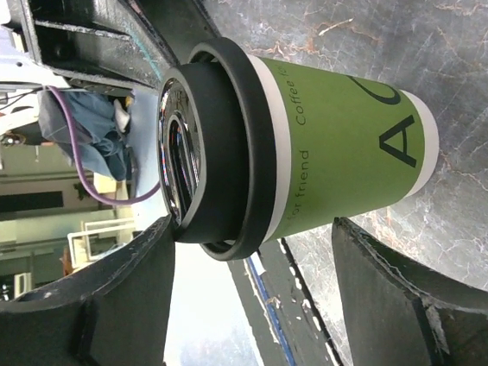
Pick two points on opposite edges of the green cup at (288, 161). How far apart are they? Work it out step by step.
True size ≈ 7.1 cm
Edges: (266, 240), (315, 69)
Size in pixels = √((315 − 266)² + (240 − 69)²) = 178 px
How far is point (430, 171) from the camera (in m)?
0.182
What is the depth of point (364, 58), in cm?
22.1
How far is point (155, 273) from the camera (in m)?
0.104
